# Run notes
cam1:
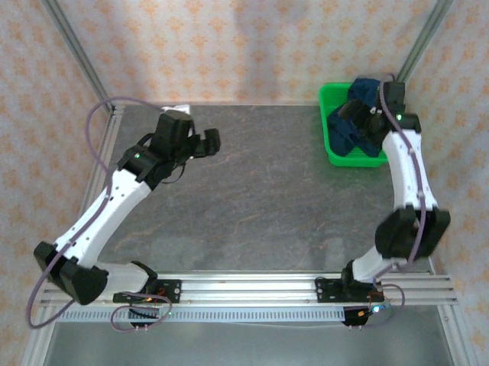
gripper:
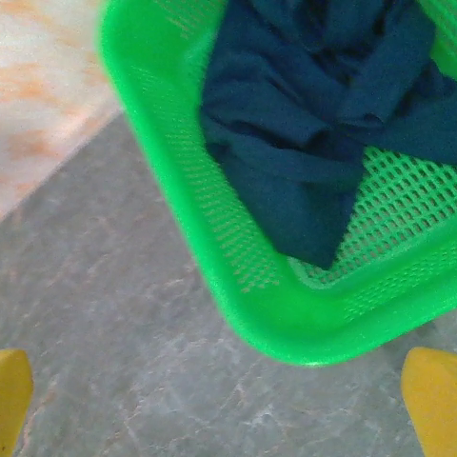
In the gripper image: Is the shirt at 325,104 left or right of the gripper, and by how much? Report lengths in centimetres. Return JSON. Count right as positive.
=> {"right_cm": 9.5}
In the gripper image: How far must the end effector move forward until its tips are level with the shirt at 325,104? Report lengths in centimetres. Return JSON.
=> {"answer_cm": 26.4}
